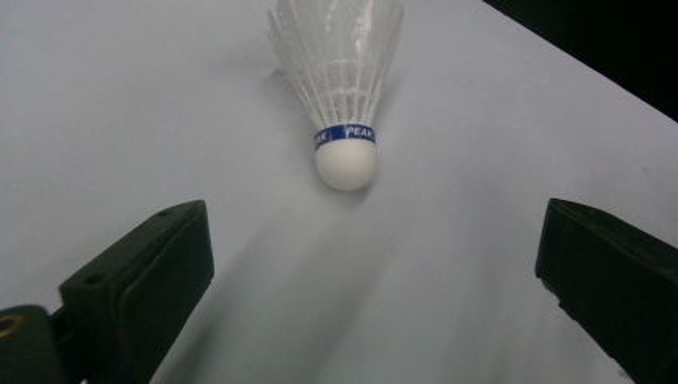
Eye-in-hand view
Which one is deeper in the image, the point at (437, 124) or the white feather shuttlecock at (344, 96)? The point at (437, 124).
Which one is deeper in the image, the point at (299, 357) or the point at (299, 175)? The point at (299, 175).
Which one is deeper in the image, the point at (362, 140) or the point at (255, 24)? The point at (255, 24).
